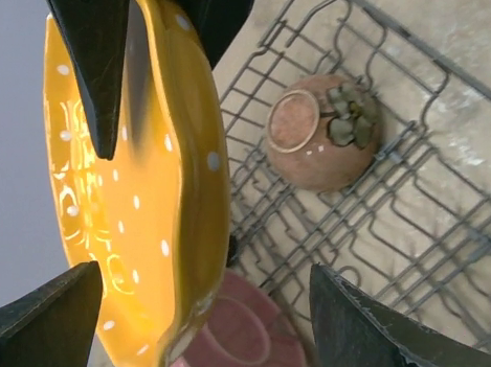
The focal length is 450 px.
Horizontally in the image, is the yellow plate located at <141, 204> on the left or the right of the brown bowl located at <324, 120>?
a. right
b. left
-> b. left
In the displayed image, does the yellow plate located at <141, 204> lie down or up relative to the brown bowl located at <324, 120>?
a. down
b. up
-> a. down
Thinking about the yellow plate located at <141, 204>, would the brown bowl located at <324, 120> need to go farther away from the camera or closer to the camera to end up in the same spot?
a. closer
b. farther
-> a. closer
